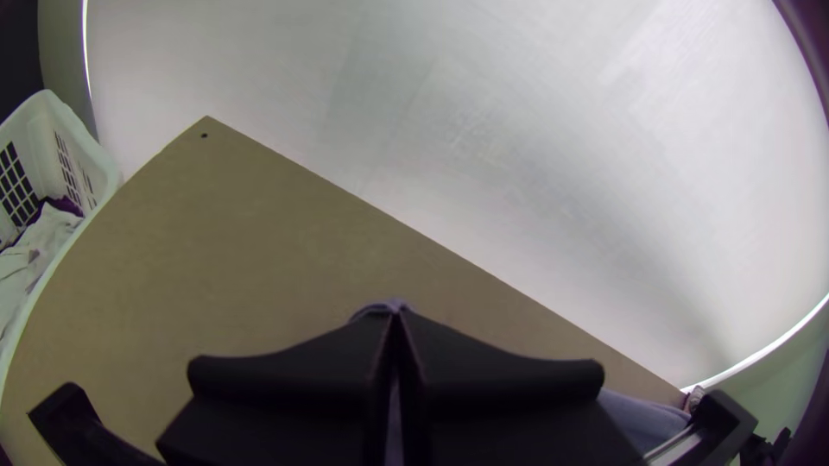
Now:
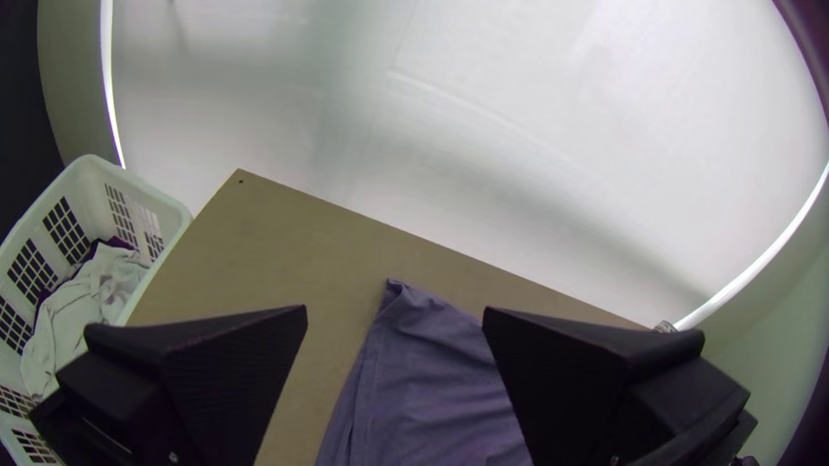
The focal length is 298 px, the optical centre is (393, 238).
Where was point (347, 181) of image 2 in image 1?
[378, 158]
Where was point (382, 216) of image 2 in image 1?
[422, 222]
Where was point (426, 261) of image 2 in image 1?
[490, 314]
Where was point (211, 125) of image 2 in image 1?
[184, 50]
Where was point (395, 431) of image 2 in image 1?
out of view
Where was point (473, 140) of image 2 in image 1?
[603, 131]
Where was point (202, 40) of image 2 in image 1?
out of view
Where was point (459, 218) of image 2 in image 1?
[539, 246]
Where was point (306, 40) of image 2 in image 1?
out of view
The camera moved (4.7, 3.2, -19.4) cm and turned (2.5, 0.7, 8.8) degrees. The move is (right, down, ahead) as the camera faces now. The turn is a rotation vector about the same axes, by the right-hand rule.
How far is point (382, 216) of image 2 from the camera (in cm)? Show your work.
Match in image 1: (422, 222)
Lens distortion: small
Corrected for the turn = (422, 222) rotated by (-2.5, -0.7, -8.8) degrees = (417, 231)
Shift in x = 417 - 382 = 35 px
Pixels from centre = 417 - 393 = 24 px
Depth = (focal length * move right - pixels from centre * move ahead) / shift = (298 * 4.7 - 24 * (-19.4)) / 35 = (1400.6 - (-465.6)) / 35 = 1866.2 / 35 = 53.3 cm
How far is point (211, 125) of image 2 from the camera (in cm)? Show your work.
Match in image 1: (184, 50)
Lens distortion: too large to triangulate
Estimated depth: about 42.3 cm
